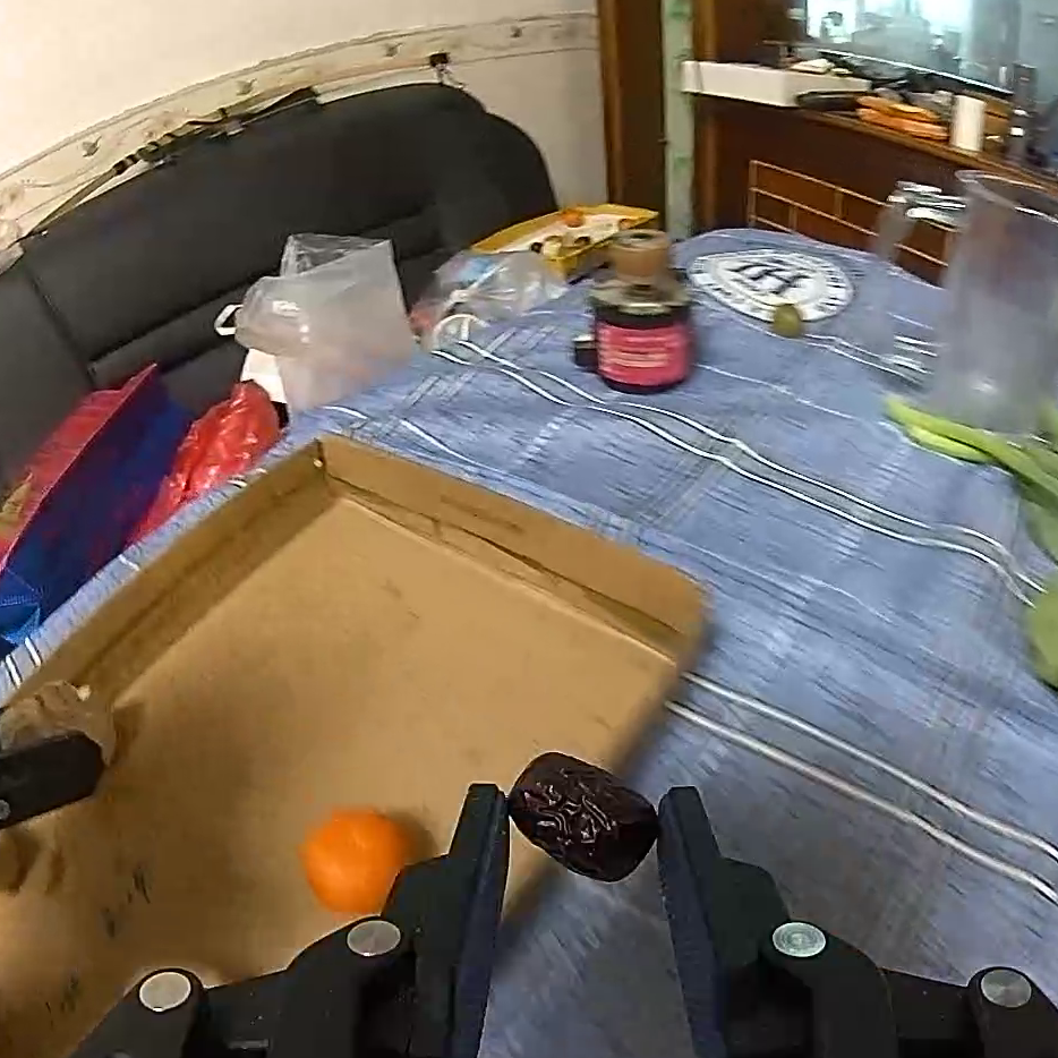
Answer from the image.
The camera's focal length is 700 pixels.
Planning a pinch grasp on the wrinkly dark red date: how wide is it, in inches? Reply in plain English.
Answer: That'd be about 0.7 in.
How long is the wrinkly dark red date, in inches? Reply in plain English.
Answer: My estimate is 1.1 in.
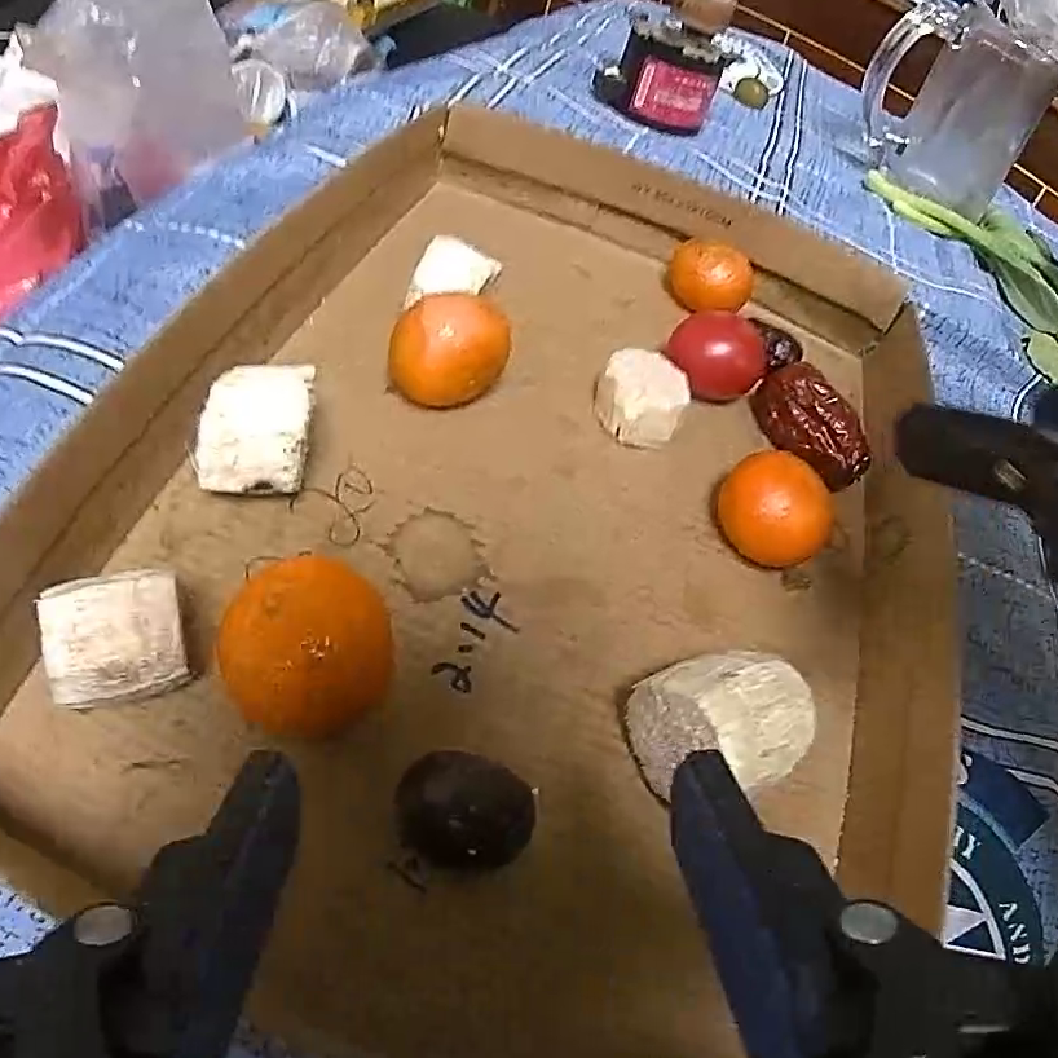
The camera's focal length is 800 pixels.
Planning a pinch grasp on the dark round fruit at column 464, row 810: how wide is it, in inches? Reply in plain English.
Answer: That'd be about 1.0 in.
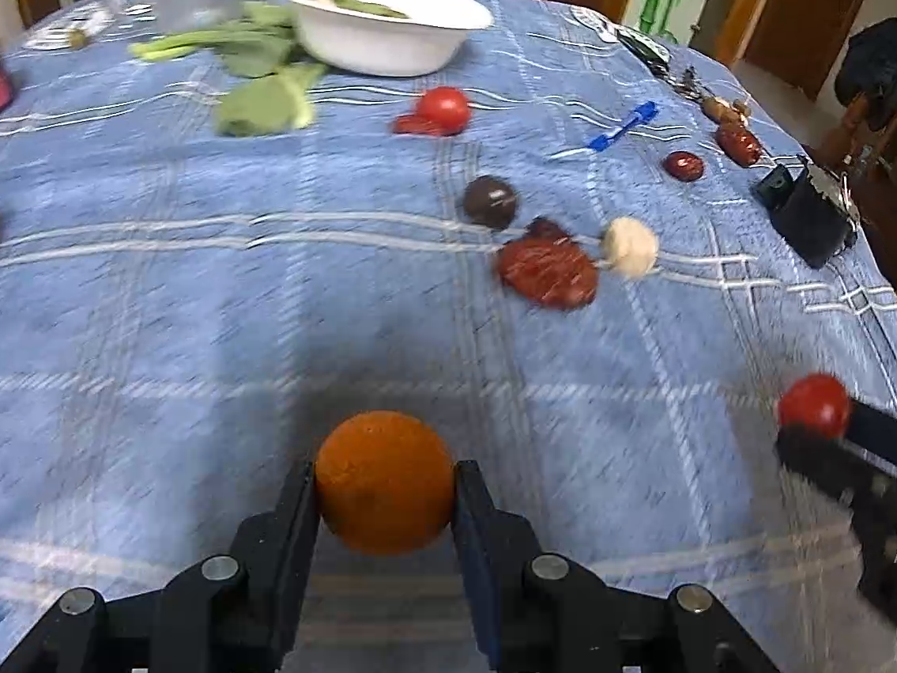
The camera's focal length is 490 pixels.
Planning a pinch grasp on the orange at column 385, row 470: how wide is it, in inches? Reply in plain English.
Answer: That'd be about 1.2 in.
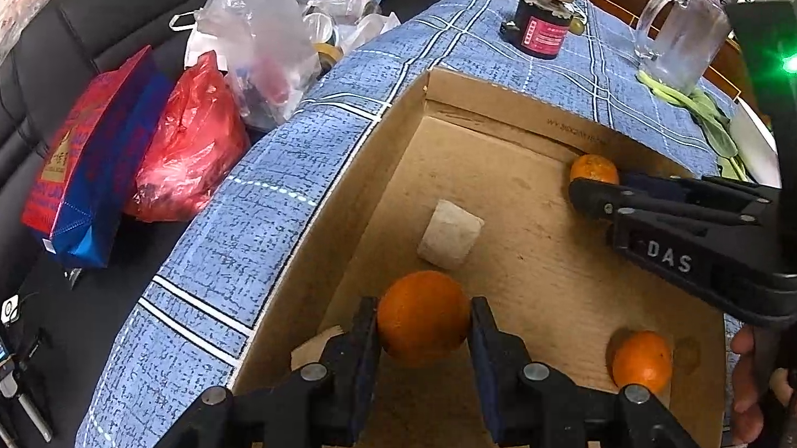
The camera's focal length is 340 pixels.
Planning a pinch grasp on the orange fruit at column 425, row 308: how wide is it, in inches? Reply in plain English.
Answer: That'd be about 1.2 in.
